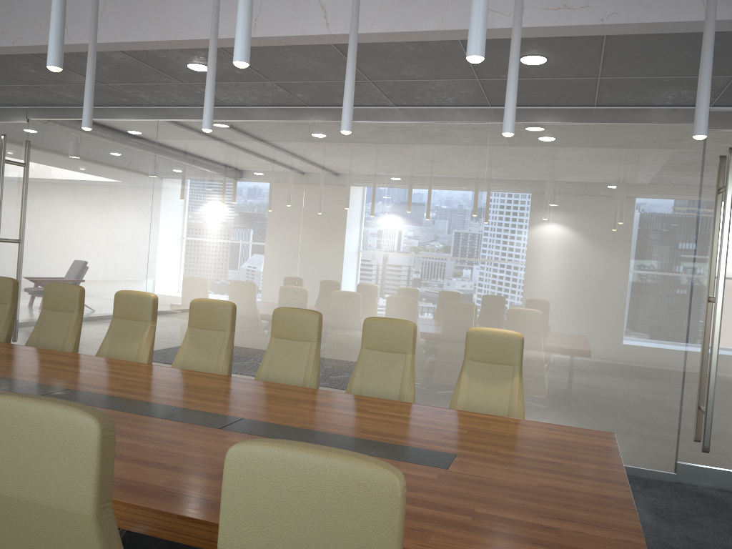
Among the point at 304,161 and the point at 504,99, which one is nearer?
the point at 504,99

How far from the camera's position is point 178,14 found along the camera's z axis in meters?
5.10

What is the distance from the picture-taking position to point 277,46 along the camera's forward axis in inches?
200

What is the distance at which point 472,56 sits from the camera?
2.38 meters

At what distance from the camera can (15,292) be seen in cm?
616

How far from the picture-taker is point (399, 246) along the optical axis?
22.2 feet

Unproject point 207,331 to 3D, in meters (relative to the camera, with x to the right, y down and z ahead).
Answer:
(-1.36, 0.49, 5.45)

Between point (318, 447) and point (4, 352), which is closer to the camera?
point (318, 447)

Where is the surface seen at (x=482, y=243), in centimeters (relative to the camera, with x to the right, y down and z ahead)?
(119, -32, 650)

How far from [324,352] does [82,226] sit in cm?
361

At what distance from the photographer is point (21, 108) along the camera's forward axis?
8.32 metres

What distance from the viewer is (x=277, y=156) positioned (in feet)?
23.7

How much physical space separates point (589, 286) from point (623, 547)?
421 centimetres

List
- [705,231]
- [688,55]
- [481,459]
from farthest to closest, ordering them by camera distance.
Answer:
[705,231], [688,55], [481,459]

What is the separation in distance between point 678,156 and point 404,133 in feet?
8.80

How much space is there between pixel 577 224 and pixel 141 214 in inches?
200

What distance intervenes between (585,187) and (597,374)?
1.82 m

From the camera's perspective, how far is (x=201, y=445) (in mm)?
3034

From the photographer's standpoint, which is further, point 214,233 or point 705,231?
point 214,233

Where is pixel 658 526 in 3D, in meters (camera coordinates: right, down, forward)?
(2.23, 1.92, 4.83)

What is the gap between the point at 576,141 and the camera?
622cm

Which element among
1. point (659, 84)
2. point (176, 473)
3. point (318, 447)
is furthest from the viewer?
point (659, 84)

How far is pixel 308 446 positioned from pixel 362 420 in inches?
92.6
